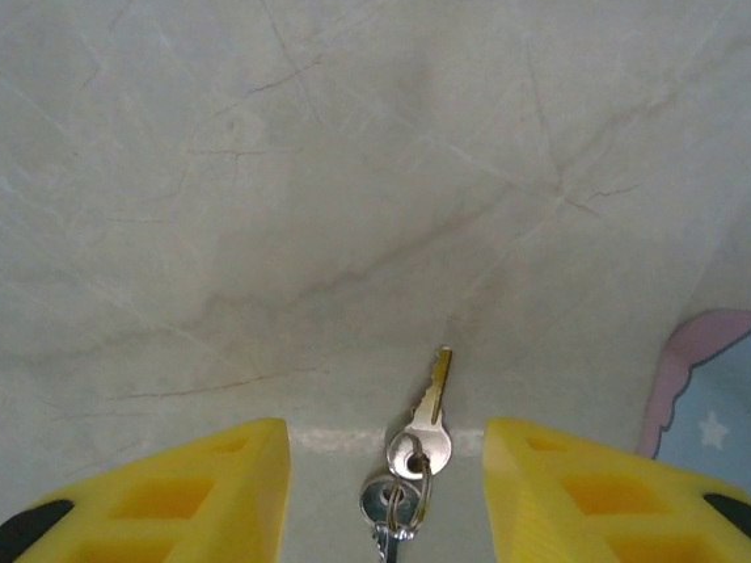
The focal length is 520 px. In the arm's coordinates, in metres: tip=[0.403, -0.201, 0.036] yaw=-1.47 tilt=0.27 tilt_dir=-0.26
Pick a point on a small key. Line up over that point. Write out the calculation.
Small key: at (425, 425)
Where the gripper would land: (378, 404)
Gap right in the picture ≈ 0.009 m
Gap up in the picture ≈ -0.006 m
Picture right, in the arm's axes = (cos(yaw), sin(yaw)) = (cos(-1.47), sin(-1.47)) = (0.101, -0.995)
Picture up, in the arm's axes = (-sin(yaw), cos(yaw)) = (0.995, 0.101)
Move = gap right × picture right + gap up × picture up = 0.009 × (0.101, -0.995) + (-0.006) × (0.995, 0.101) = (-0.005, -0.010) m
Goal = tip + move = (0.403, -0.201) + (-0.005, -0.010) = (0.398, -0.211) m
Distance to move = √((-0.005)² + (-0.010)²) = 0.011 m
Lined up to begin with (within 0.02 m)? 0.011 < 0.02, so yes
